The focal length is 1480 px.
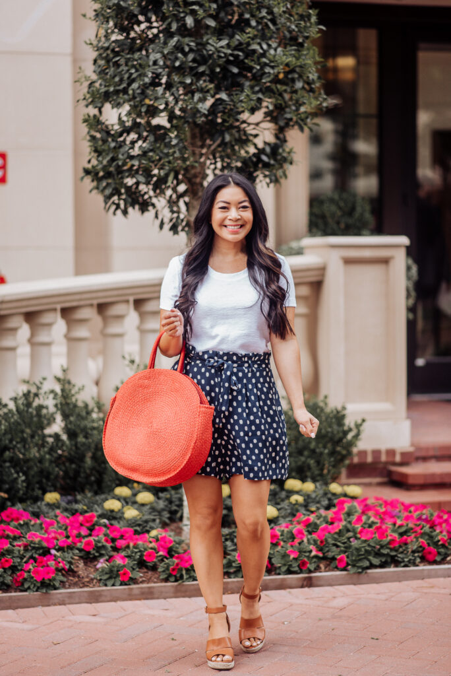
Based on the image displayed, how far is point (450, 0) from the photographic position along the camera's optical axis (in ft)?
44.5

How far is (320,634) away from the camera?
254 inches

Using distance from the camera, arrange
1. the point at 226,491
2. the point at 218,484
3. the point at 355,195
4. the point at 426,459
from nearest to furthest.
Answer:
the point at 218,484, the point at 226,491, the point at 426,459, the point at 355,195

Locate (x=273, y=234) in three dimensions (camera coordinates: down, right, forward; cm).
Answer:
(-97, 45, 1393)

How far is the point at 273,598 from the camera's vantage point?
732 cm

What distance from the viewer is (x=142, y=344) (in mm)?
9722

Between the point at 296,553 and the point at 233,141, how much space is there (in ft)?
7.44

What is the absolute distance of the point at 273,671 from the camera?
569 cm

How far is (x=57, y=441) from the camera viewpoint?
9009mm

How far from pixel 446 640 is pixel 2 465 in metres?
3.26

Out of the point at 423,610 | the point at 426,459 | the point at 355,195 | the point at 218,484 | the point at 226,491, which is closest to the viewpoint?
the point at 218,484

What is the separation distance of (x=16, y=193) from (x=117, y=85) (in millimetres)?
4802

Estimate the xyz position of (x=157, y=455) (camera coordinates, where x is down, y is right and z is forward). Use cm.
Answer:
(44, -26, 556)

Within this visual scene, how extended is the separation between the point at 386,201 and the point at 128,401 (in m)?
9.02

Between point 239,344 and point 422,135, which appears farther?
point 422,135

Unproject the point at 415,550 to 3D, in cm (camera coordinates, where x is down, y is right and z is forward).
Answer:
(114, 102, 795)

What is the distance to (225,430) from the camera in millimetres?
5908

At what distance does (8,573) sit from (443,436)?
4.76m

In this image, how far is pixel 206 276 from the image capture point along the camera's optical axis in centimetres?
601

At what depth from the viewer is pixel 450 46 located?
14.5 metres

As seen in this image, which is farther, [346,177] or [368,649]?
[346,177]

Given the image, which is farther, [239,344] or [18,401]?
[18,401]

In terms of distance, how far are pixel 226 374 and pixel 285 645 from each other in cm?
121
